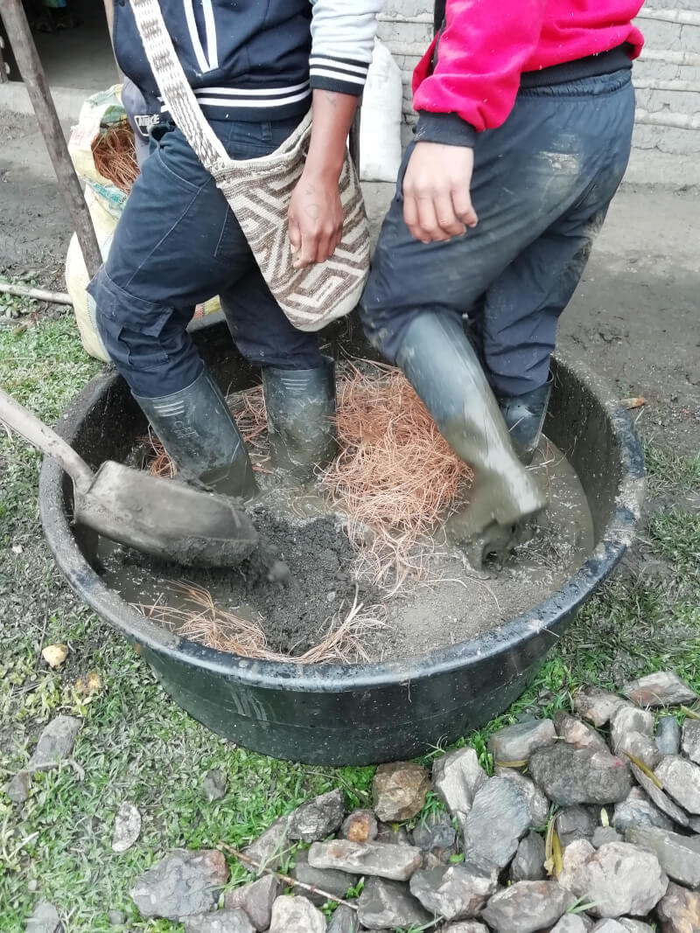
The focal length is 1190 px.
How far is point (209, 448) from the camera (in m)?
1.910
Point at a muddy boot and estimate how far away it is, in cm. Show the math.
Pixel: (471, 436)
Edge pixels: (425, 314), (512, 546)
Span in the image = √((512 - 425)² + (546 - 314)²) = 248 px
Actual span ≈ 34.4 cm
Depth = focal length · actual span / span in the image = 1190 · 34.4 / 248 = 165.1 cm
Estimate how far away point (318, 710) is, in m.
1.561
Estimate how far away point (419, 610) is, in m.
1.850
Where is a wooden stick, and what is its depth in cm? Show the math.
Pixel: (284, 877)
Edge pixels: (219, 846), (357, 908)
Span in the image = √((357 - 219)² + (908 - 846)²) = 151 px
Actual span ≈ 20.7 cm
Depth = focal length · actual span / span in the image = 1190 · 20.7 / 151 = 163.1 cm
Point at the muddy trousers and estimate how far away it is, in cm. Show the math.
Pixel: (512, 233)
Edge pixels: (394, 361), (626, 70)
Span in the image = √((626 - 394)² + (361 - 70)²) = 372 px
Actual span ≈ 51.1 cm
Depth = focal length · actual span / span in the image = 1190 · 51.1 / 372 = 163.5 cm
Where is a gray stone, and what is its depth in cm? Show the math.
Pixel: (367, 859)
Edge pixels: (309, 853), (420, 863)
Span in the image = √((420 - 309)² + (863 - 853)²) = 111 px
Actual span ≈ 15.0 cm
Depth = focal length · actual span / span in the image = 1190 · 15.0 / 111 = 160.8 cm
